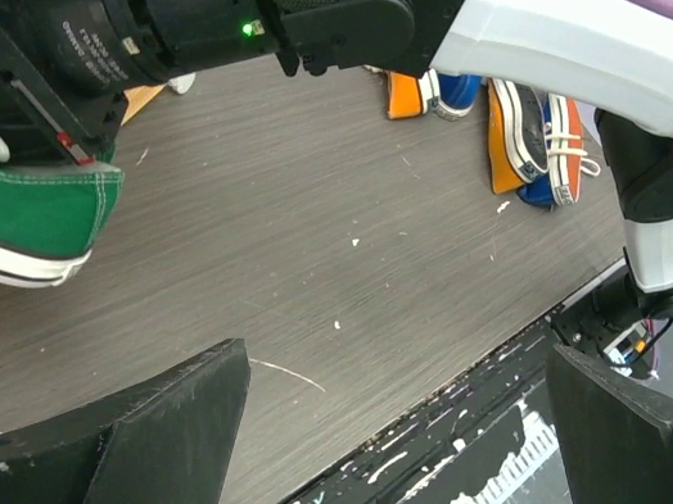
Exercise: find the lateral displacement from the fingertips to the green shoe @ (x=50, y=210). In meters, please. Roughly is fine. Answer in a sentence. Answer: In the left-right direction, the green shoe @ (x=50, y=210) is displaced from the claw by 0.19m left.
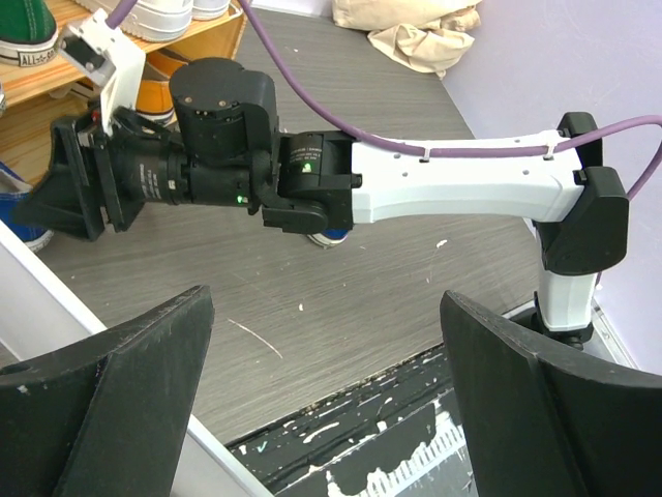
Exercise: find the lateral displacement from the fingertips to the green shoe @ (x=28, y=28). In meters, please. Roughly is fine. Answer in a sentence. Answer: In the left-right direction, the green shoe @ (x=28, y=28) is displaced from the claw by 0.24m left.
